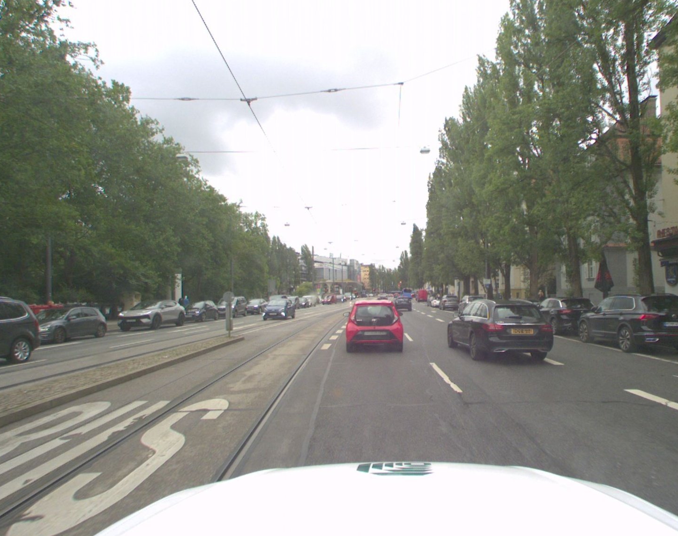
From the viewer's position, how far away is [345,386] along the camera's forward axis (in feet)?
25.4

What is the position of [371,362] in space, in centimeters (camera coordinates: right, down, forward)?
(89, 241, 1156)

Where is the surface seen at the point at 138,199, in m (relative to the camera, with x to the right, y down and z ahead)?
(-18.59, -6.28, 45.69)

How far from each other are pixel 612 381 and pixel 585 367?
1730mm

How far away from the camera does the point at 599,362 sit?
996 centimetres

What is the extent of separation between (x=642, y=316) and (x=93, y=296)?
122ft

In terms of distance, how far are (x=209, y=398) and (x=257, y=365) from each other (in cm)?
342

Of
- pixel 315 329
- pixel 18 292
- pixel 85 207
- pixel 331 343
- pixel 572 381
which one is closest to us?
pixel 572 381

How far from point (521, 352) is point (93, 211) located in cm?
3501

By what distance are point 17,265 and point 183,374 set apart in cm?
3485

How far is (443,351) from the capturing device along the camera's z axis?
1235cm

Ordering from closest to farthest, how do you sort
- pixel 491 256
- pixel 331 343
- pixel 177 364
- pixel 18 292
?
pixel 177 364, pixel 331 343, pixel 18 292, pixel 491 256

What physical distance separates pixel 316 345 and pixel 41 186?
698 inches

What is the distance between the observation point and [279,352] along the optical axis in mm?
12966

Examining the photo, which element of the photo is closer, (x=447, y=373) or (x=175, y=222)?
(x=447, y=373)

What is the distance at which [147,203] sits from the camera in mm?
54210

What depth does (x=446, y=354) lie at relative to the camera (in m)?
11.8

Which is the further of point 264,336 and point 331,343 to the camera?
point 264,336

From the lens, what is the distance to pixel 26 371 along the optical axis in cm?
1083

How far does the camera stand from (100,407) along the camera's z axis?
676 cm

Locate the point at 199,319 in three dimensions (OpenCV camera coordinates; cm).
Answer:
(-981, 375, 3388)

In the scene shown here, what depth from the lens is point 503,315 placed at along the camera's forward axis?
31.1 ft

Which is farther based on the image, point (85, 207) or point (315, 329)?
point (85, 207)
